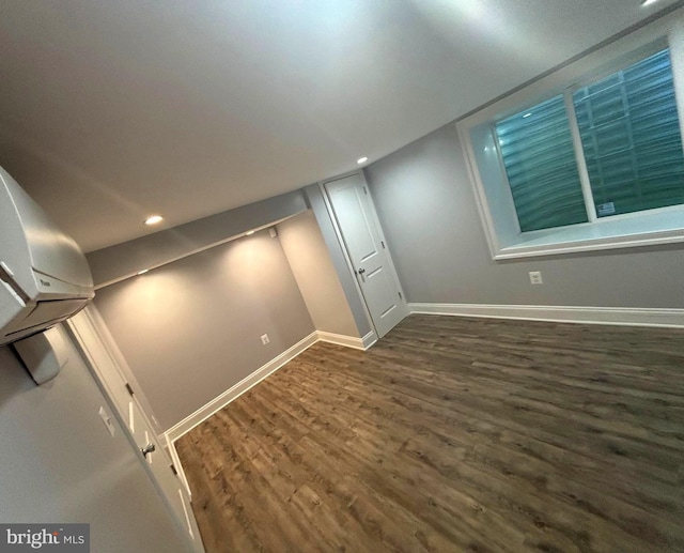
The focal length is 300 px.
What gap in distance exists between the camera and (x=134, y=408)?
7.64ft

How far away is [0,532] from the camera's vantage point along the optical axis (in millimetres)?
514

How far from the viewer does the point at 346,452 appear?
7.76 ft

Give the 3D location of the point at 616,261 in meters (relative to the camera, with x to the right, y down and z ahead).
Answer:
(2.26, -0.12, 2.51)

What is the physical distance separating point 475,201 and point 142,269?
3.19 meters

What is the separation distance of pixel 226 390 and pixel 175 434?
2.16 feet

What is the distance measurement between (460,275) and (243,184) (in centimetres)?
265

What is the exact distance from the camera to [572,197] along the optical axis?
2910mm

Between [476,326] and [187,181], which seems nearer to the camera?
[187,181]

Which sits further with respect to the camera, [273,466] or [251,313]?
[251,313]

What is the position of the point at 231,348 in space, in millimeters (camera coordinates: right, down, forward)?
(-1400, 906, 3850)

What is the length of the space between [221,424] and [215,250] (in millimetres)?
2015

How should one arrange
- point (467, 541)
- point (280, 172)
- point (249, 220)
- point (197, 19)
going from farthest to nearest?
1. point (249, 220)
2. point (280, 172)
3. point (467, 541)
4. point (197, 19)

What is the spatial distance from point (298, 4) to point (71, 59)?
527 mm

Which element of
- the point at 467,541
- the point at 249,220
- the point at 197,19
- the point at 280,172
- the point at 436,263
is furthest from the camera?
the point at 436,263

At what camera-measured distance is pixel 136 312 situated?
3.20m

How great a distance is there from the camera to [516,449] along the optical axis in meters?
1.91

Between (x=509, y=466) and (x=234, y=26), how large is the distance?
7.92 feet

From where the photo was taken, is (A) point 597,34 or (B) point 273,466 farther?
(B) point 273,466

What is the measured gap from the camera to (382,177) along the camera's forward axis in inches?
152

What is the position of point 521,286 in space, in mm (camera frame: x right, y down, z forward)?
(1864, 100, 3166)

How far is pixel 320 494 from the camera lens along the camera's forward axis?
209 cm

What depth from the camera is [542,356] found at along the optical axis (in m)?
2.62
